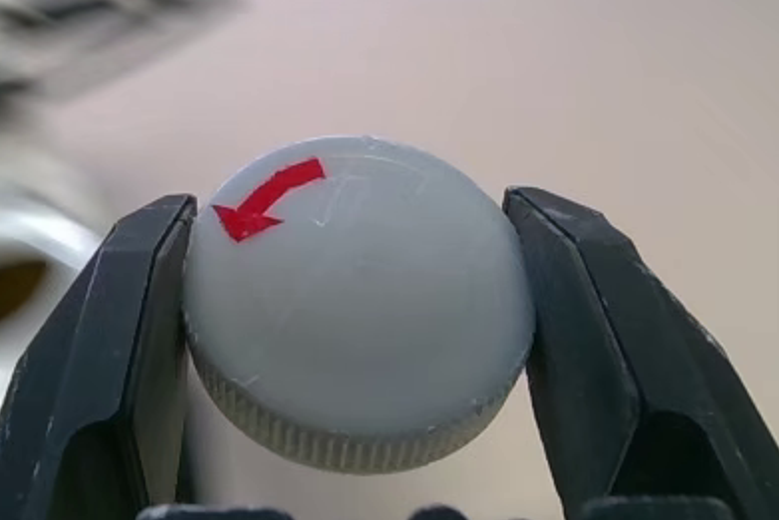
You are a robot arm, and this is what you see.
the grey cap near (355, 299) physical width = 4.9 cm
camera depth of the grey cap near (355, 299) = 10.9 cm
